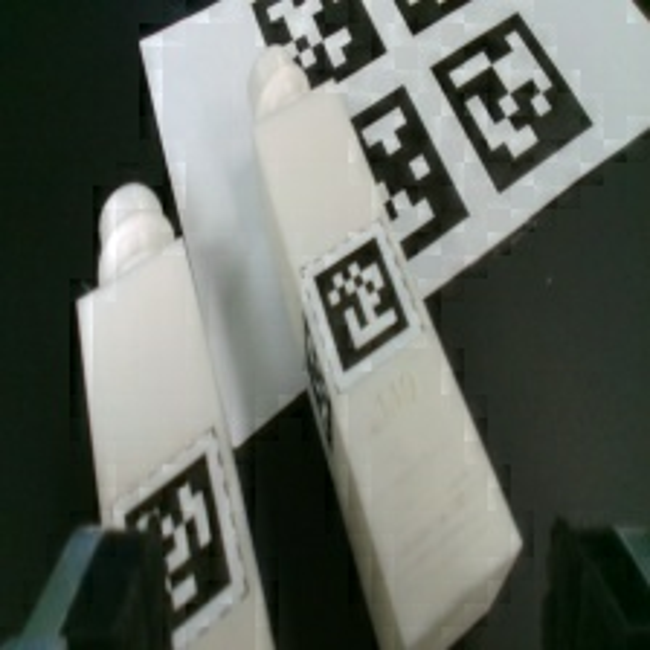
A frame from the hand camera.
viewer distance to point (x=529, y=474) (inches) = 5.5
point (x=100, y=448) vs point (x=126, y=262) closest = point (x=100, y=448)
estimated 3D distance, point (x=552, y=280) to point (x=520, y=445) (inches) = 1.6
more remote of point (x=285, y=181) and point (x=169, y=520) = point (x=285, y=181)
camera range to point (x=520, y=445) (inches) = 5.6
point (x=552, y=280) depth estimate (inches) = 6.4
